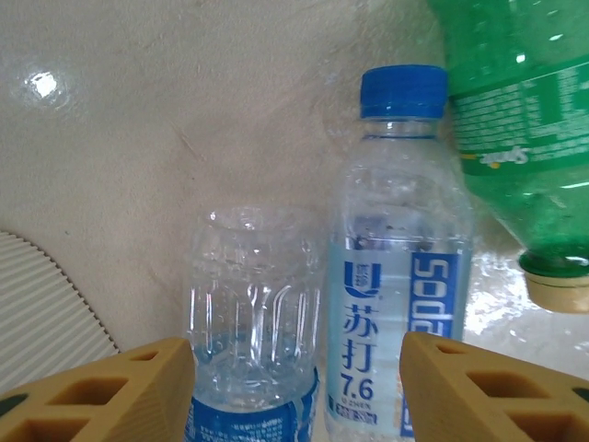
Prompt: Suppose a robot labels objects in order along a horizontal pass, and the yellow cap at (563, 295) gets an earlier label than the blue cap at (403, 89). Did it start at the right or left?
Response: right

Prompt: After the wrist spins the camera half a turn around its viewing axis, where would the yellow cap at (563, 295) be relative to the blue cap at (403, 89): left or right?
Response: left

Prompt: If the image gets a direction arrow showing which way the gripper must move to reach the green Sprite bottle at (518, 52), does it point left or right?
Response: right

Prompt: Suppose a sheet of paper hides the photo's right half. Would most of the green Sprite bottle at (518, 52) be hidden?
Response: yes

